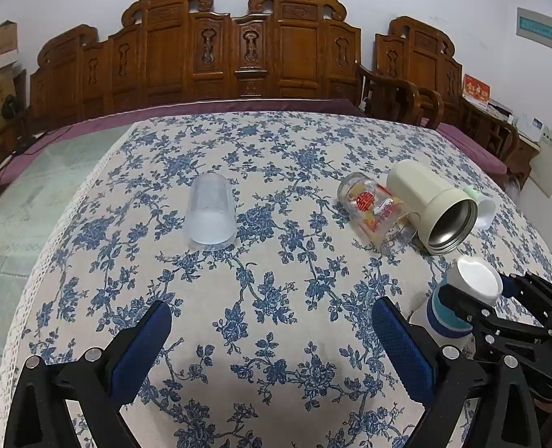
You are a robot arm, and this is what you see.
what depth is the surface at (x=314, y=146) at
Answer in centimeters. 49.4
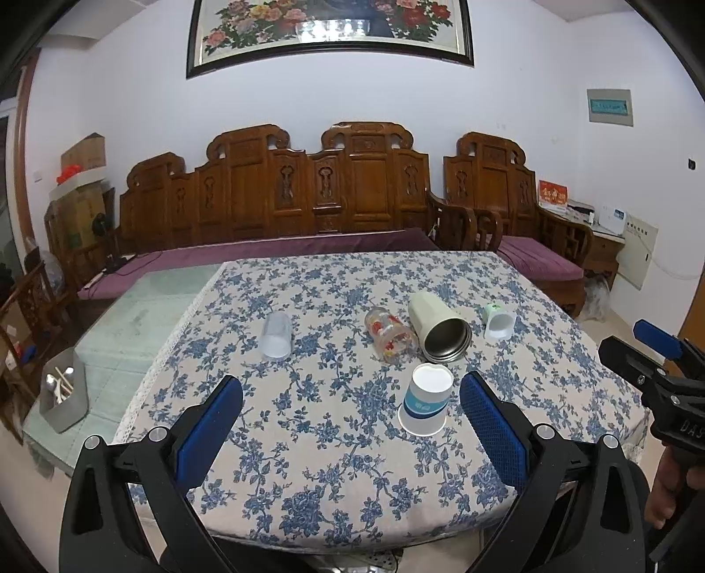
what depth is the surface at (x=439, y=212) at
Answer in centimeters. 128.5
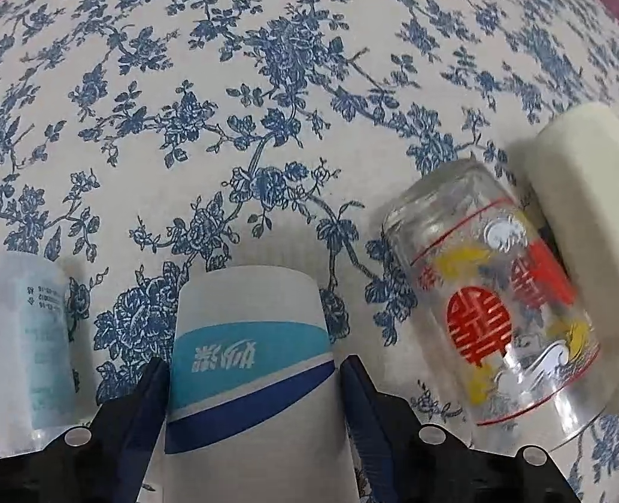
what depth is the surface at (x=24, y=191) at
Answer in centimeters. 17.0
